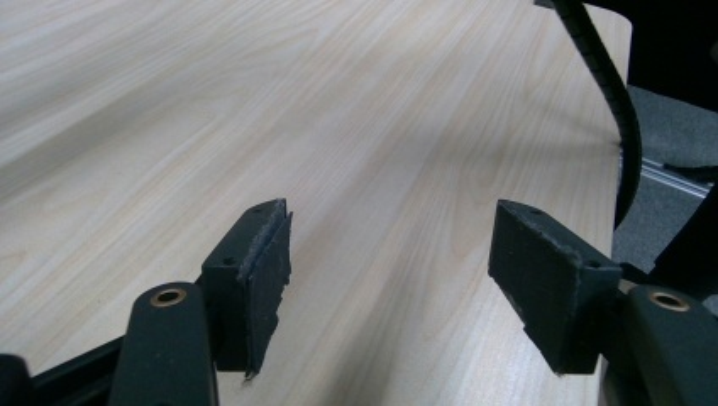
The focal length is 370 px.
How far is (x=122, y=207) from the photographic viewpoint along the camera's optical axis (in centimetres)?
17.9

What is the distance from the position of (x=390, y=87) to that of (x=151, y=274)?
7.33 inches

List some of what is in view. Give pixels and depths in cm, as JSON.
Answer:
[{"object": "table", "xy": [339, 102], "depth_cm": 24.1}]

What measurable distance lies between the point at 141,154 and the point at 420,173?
0.155 m

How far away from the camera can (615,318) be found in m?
0.068

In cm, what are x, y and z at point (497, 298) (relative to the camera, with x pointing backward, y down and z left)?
(-16.6, 4.3, -6.2)

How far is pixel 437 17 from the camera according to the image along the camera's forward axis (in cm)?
32.4

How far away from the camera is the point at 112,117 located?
8.50 inches

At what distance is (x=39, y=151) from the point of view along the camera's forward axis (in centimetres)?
19.6

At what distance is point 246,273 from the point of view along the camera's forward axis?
0.071 m

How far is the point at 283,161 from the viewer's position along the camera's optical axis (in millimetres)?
206

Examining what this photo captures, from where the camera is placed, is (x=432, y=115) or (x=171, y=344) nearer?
(x=171, y=344)

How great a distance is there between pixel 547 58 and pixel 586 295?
290 millimetres

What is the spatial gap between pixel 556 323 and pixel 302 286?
0.110 meters

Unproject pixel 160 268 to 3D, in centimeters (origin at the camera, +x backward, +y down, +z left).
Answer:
(-16.2, 2.9, 8.8)

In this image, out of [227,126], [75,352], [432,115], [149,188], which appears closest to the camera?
[75,352]

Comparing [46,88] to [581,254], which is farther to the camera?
[46,88]

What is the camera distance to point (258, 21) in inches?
11.63
